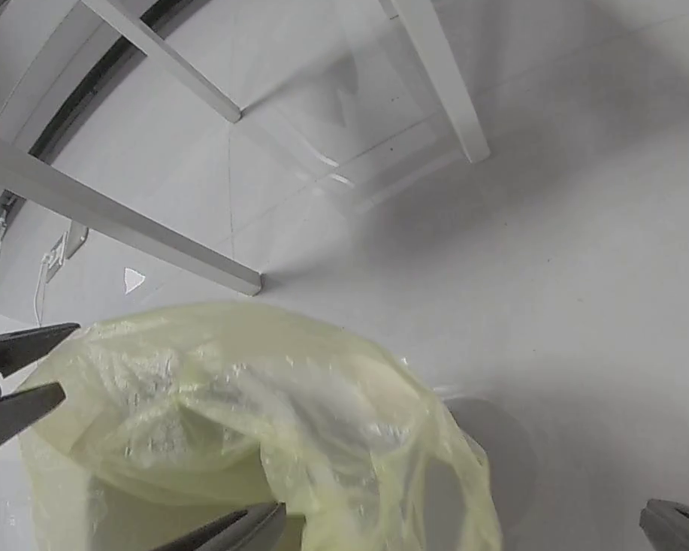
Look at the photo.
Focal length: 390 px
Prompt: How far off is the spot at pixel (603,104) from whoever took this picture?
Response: Roughly 13.9in.

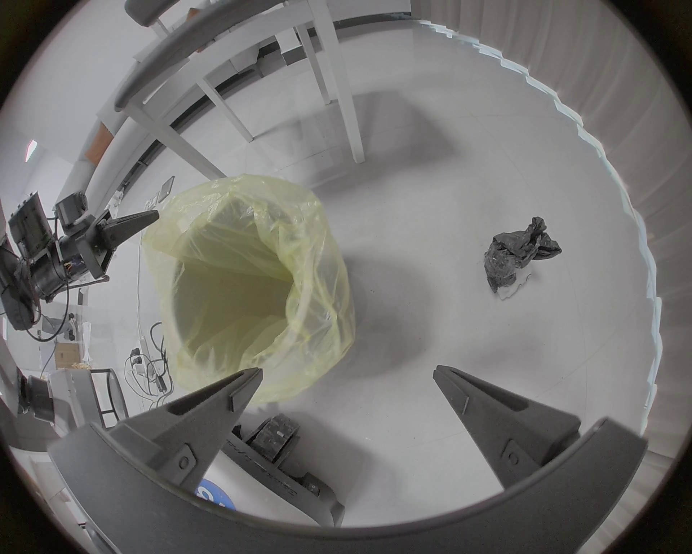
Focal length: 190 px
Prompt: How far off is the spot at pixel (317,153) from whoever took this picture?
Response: Roughly 19.5in.

